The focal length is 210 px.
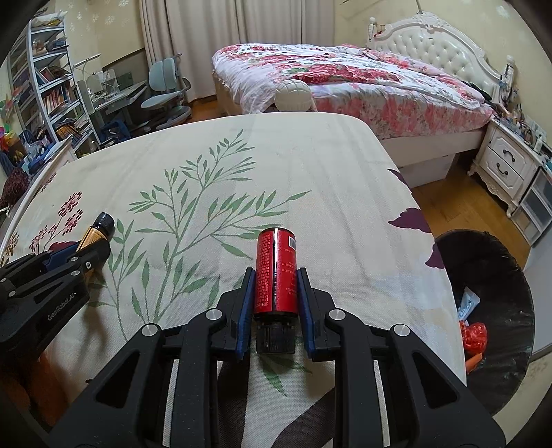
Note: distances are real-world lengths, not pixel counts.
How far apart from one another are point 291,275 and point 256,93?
0.557m

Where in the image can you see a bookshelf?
[45, 86]

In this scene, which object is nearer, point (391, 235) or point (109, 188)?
point (391, 235)

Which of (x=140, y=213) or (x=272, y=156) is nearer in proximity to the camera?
(x=140, y=213)

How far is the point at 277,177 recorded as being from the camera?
193 mm

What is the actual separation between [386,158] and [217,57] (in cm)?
175.2

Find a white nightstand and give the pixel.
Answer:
[507, 165]

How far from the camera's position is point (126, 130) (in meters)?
1.441

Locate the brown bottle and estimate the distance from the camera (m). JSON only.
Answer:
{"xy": [94, 232], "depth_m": 0.136}

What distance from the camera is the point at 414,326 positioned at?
101 millimetres

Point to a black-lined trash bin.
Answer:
[489, 310]

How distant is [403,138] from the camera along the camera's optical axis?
703 mm

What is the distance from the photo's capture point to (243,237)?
0.150m

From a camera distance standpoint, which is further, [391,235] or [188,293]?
[391,235]

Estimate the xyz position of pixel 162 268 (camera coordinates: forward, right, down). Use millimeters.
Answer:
(135, -82, 33)

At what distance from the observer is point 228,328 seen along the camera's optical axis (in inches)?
2.90

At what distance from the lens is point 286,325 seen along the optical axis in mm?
97

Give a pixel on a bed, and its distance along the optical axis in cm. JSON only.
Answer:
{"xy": [345, 79], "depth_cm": 51.4}

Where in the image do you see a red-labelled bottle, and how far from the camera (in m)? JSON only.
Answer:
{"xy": [275, 272], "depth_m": 0.107}

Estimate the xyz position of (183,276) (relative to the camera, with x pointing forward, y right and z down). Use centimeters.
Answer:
(13.1, -6.3, 3.6)

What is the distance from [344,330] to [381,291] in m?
0.067

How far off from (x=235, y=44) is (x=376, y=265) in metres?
2.883

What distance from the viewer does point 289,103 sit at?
0.447 meters
